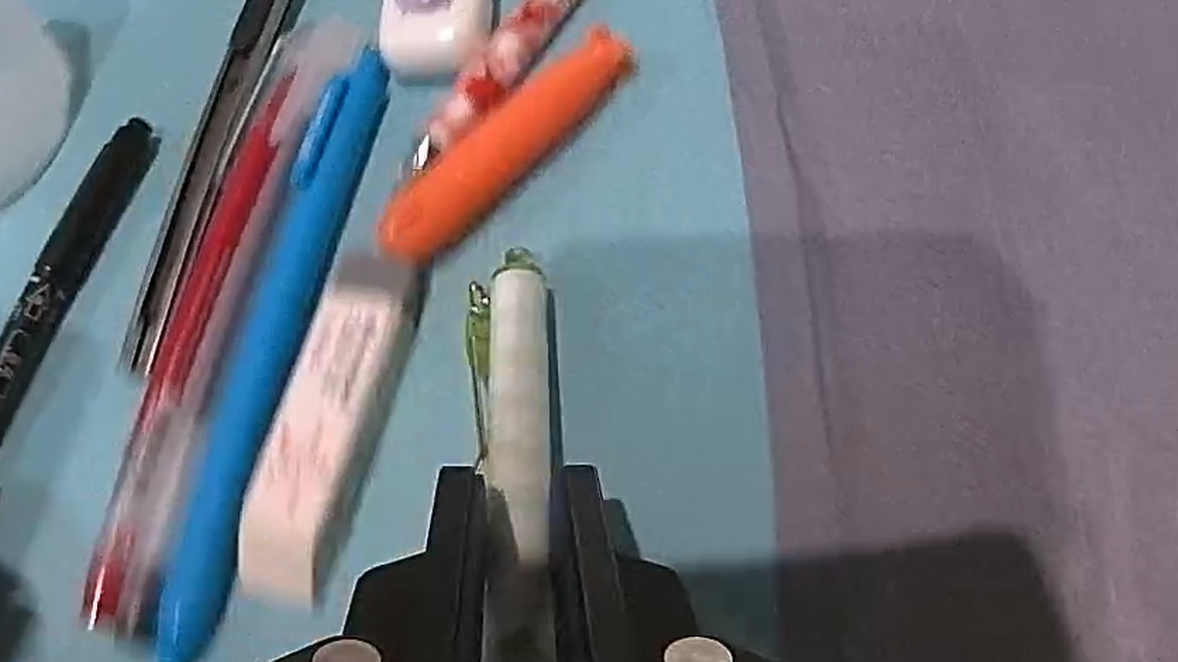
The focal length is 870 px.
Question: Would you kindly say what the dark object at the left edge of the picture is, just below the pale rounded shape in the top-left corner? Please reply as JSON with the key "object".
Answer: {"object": "black pen"}

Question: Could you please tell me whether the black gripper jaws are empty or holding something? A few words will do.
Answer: Holding something

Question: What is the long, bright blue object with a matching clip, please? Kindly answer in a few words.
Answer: A blue pen

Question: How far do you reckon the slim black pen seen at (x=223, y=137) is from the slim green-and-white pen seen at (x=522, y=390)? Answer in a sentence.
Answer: The slim black pen seen at (x=223, y=137) and the slim green-and-white pen seen at (x=522, y=390) are 0.103 meters apart.

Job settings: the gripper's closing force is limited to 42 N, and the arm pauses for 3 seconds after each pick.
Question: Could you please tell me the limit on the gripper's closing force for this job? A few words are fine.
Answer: 42 N

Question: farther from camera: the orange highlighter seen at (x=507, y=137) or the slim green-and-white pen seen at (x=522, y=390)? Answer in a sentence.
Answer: Of the pair the orange highlighter seen at (x=507, y=137) and the slim green-and-white pen seen at (x=522, y=390), the one farther out is the orange highlighter.

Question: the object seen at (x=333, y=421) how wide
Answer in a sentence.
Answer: The object seen at (x=333, y=421) has a width of 0.019 meters.

